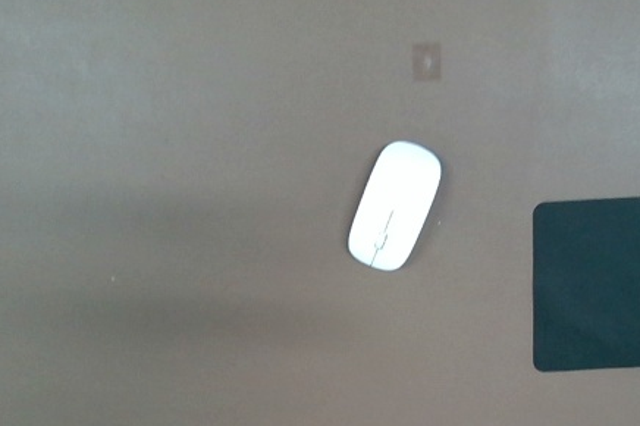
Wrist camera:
The mouse located at (395, 204): how wide? In inches, please. No need to be exact. -> 2 in
what is distance of the mouse located at (395, 204) to the camera
In inches, please. No need to be exact. -> 20 in
Along whichever side is longest, how long is the mouse located at (395, 204)? In inches, please. No need to be exact. -> 5 in
